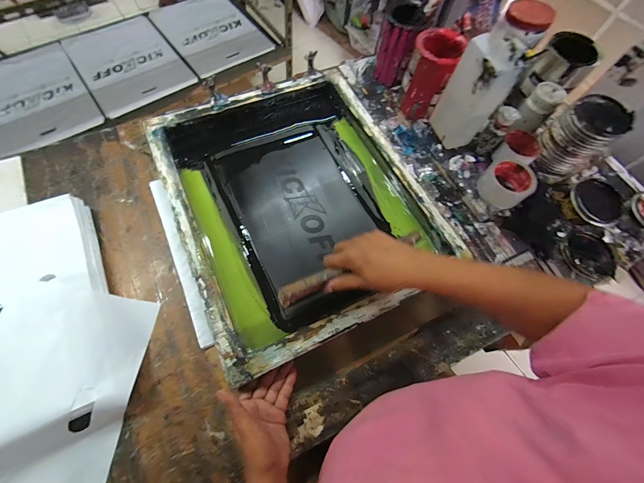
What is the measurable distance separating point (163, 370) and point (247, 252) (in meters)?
0.234

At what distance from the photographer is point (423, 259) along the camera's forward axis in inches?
14.89

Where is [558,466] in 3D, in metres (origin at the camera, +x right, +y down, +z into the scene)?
(0.158, 0.150, 0.194)

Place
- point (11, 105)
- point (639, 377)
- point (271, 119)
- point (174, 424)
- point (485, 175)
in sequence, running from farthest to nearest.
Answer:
point (11, 105) → point (271, 119) → point (485, 175) → point (174, 424) → point (639, 377)

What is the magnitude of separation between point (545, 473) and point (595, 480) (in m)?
0.027

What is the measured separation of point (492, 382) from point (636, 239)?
2.001 feet

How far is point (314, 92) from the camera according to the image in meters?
0.718

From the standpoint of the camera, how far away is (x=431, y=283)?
37.4 centimetres

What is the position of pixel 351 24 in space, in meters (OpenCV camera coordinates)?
(0.185, -1.345, 1.801)

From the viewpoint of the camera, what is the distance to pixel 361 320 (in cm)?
47.3

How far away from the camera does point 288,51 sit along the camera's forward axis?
53.77 inches

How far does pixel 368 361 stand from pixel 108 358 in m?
0.414

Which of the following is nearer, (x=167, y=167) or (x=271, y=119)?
(x=167, y=167)

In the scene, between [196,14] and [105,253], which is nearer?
[105,253]

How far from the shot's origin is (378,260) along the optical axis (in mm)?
385

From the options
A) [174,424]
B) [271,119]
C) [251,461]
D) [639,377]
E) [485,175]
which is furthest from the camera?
[271,119]

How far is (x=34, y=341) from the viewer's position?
0.425 m

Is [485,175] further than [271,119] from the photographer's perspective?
No

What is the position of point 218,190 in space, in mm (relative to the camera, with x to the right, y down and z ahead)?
(-214, -107, 601)

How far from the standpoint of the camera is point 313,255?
1.809ft

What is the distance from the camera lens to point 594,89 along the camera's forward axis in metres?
0.629

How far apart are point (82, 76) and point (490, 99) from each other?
1.511 meters

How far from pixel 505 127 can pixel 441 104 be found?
137mm
